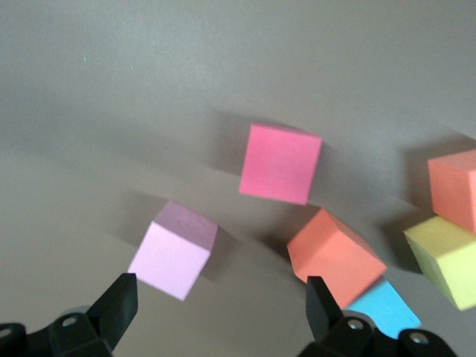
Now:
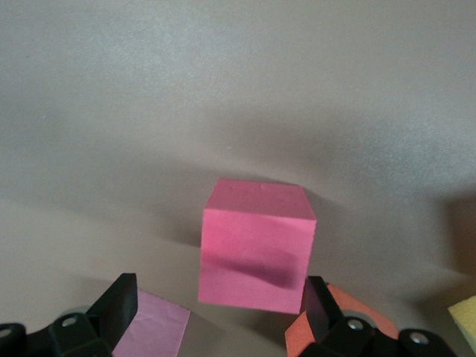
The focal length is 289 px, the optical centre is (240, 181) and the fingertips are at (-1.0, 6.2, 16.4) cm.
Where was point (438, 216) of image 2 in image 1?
[400, 161]
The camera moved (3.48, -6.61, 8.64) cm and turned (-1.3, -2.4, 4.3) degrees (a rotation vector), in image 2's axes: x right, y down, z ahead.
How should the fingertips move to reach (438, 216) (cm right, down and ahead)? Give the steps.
Same point in image 1: (400, 161)
Lens distortion: small
Without the rotation = (400, 161) rotated by (1.3, 2.4, -4.3) degrees = (414, 141)
Shift in y = 141 − 216 = -75 px
Pixels from centre = 141 − 181 = -40 px
Depth = (focal length × move down − pixels from centre × move ahead) ÷ shift = (289 × (-6.61) − (-40) × 8.64) ÷ (-75) = (-1910.29 − (-345.6)) ÷ (-75) = -1564.69 ÷ (-75) = 20.9 cm
Right of the camera ≈ 14.5 cm
Down from the camera ≈ 2.6 cm
From the fingertips = (right, down, depth) − fingertips = (14.5, 2.6, 20.9) − (-1.0, 6.2, 16.4) = (15.5, -3.6, 4.5) cm
Would closing now pinch that exact spot? no
